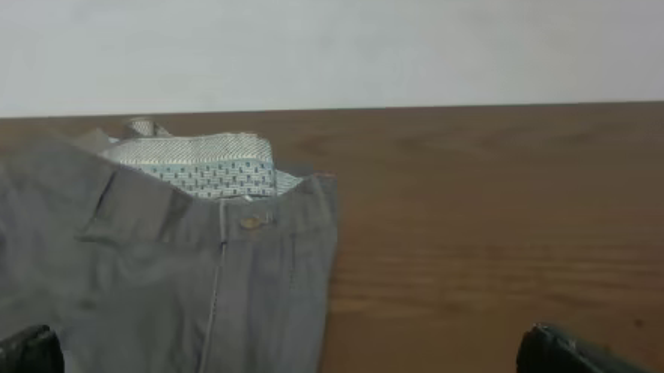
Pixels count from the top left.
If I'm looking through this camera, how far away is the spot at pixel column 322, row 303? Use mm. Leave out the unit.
276
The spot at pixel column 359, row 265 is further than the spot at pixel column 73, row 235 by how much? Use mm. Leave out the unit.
72
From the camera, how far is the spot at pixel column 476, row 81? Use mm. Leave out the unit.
633
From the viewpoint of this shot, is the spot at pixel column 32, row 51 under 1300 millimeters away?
Yep.
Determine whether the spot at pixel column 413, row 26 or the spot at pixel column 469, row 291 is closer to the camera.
spot at pixel column 469, row 291
